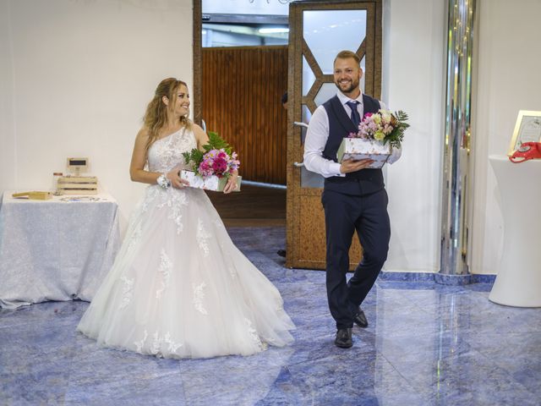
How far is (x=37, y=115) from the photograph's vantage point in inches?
253

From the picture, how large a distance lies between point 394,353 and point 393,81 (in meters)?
2.80

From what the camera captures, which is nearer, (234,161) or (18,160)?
(234,161)

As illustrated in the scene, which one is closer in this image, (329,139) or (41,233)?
(329,139)

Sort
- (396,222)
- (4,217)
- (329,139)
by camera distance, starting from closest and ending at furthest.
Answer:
(329,139) < (4,217) < (396,222)

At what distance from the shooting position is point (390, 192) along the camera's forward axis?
679cm

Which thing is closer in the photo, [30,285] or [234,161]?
[234,161]

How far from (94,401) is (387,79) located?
3997 mm

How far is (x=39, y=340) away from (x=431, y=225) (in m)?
3.46

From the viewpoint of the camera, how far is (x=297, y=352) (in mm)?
4668

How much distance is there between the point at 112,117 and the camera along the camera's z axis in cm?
652

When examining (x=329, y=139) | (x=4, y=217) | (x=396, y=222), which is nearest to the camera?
(x=329, y=139)

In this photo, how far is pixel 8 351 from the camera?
15.3 ft

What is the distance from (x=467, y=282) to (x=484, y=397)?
2.84 m

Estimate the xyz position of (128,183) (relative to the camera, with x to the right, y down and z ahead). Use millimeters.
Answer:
(-1185, -158, 6570)

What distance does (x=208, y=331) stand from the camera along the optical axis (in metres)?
4.54

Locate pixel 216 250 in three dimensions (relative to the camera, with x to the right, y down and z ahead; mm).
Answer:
(-330, 293, 4848)

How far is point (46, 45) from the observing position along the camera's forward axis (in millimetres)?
6391

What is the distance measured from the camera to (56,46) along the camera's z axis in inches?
252

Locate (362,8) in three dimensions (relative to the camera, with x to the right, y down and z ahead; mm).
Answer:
(797, -1686, 6863)

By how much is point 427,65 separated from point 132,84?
8.14ft

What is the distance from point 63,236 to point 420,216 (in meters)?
2.98

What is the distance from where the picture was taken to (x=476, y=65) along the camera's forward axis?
21.8 ft
